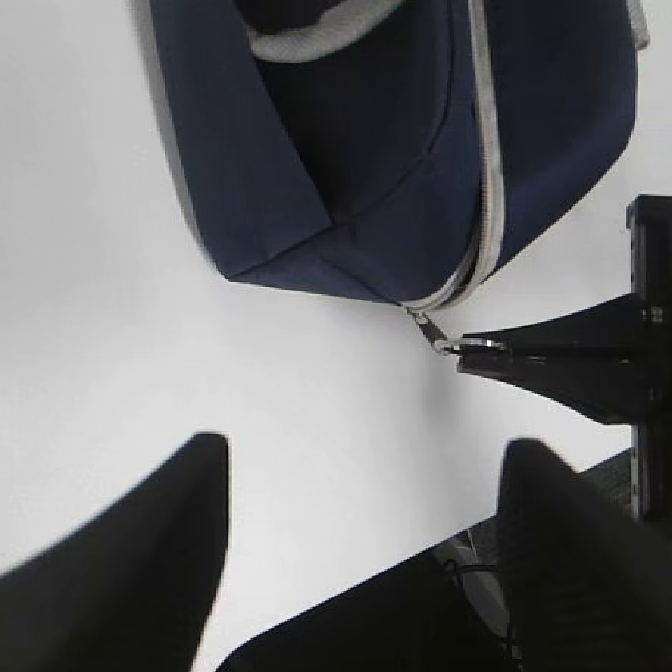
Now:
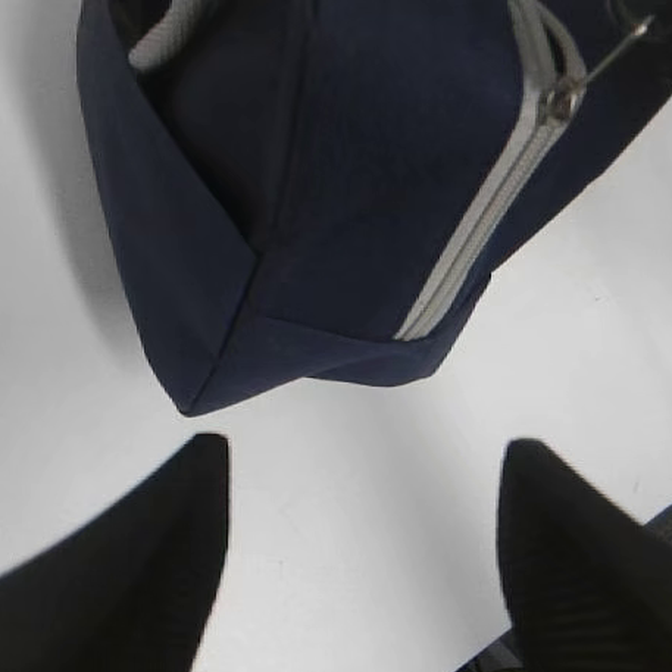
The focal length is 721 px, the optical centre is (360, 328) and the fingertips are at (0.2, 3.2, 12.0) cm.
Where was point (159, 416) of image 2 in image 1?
[199, 277]
